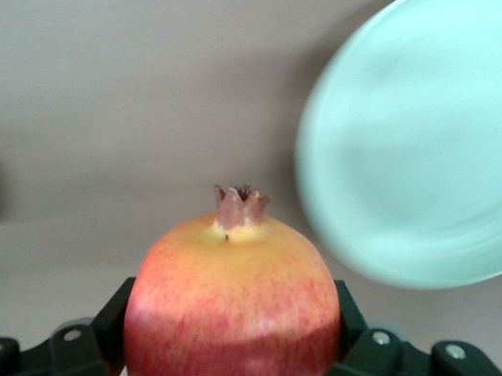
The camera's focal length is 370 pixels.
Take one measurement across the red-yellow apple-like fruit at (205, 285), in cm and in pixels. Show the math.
True size ≈ 6.5 cm
Endpoints: (134, 285), (333, 285)
Size in pixels = 333 − 134 = 199 px
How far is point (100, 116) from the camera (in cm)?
25.9
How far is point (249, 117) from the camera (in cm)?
26.2
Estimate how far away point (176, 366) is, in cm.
9.8
